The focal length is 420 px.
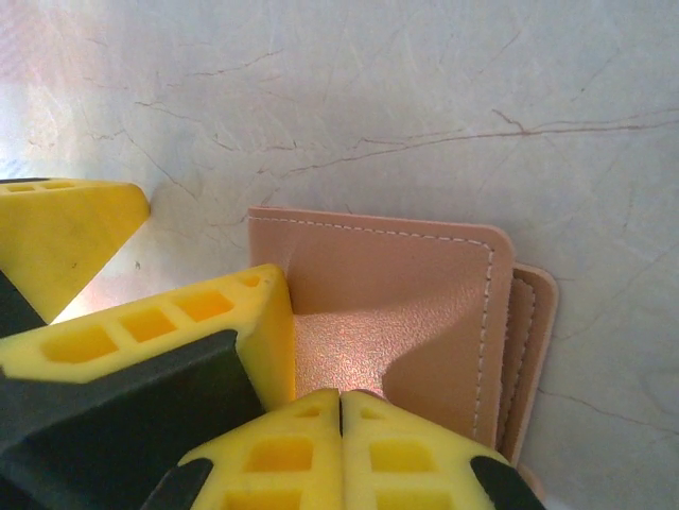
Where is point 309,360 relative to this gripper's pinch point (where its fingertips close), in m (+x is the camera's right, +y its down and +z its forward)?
(-0.008, -0.007, 0.020)

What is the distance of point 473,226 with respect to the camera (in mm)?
78

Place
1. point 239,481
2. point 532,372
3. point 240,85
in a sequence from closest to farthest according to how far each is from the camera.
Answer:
point 239,481 < point 532,372 < point 240,85

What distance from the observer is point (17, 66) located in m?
0.257

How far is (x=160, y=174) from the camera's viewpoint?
166 mm

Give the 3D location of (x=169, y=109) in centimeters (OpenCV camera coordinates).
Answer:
(-6.2, -5.5, 15.5)

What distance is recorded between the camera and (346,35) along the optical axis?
0.100 meters

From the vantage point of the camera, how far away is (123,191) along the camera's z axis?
167 millimetres

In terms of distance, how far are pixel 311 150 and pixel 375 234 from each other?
35 millimetres

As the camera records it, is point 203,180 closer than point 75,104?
Yes

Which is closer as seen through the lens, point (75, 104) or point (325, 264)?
point (325, 264)

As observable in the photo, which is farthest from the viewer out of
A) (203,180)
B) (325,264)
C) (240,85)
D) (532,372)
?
(203,180)

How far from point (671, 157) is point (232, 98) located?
0.368 ft

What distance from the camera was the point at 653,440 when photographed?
7.2cm

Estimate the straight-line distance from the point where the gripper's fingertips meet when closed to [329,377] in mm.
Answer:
17

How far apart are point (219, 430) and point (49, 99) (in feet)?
0.794

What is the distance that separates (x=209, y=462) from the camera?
63 millimetres

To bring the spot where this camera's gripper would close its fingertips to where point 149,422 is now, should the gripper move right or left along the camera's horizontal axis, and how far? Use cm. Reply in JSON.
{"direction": "left", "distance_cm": 3.0}

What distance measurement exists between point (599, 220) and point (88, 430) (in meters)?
0.087

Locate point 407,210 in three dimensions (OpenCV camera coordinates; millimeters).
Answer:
(17, -11, 96)

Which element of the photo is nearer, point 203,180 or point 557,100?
point 557,100

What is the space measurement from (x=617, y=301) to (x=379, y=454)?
49mm

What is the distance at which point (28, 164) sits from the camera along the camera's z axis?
0.903 ft

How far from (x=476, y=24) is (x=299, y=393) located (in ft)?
0.327

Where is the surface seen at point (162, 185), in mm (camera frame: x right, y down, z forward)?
(-69, -28, 166)

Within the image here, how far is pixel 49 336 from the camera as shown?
0.071m

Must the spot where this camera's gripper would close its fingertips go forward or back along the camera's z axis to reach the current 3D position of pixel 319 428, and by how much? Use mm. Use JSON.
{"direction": "back", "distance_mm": 20}
